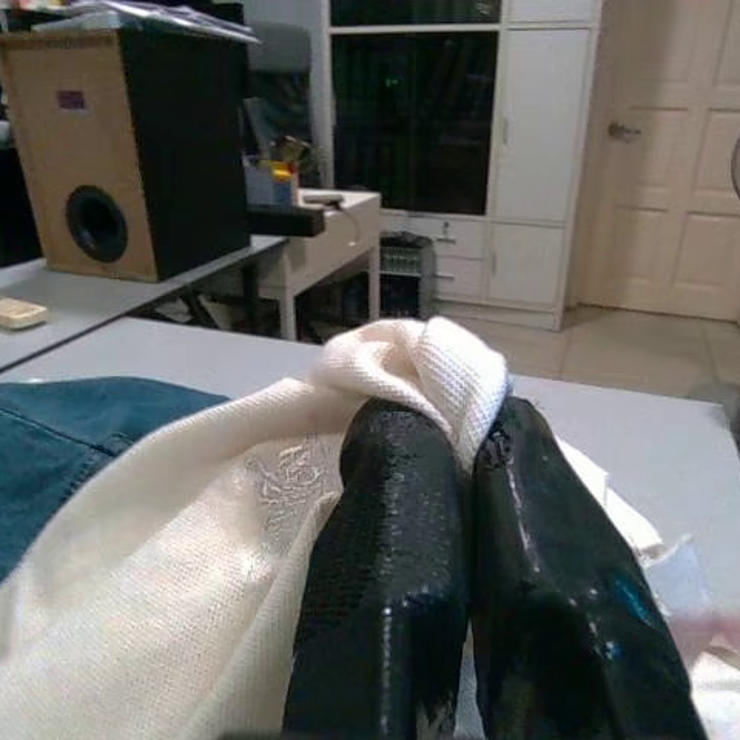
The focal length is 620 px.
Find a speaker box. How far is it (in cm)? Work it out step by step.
Position in the image: (122, 114)
Edge pixels: (118, 29), (127, 277)
Apparent size = sqrt((127 - 118)^2 + (277 - 29)^2) = 248 px
Actual size: about 32.7 cm
Distance = focal length * actual size / apparent size = 620 * 32.7 / 248 = 81.8 cm
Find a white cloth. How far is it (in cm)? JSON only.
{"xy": [139, 623], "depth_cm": 10.4}
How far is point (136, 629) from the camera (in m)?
0.103
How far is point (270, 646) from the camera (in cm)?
8.4
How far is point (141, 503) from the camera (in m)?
0.121
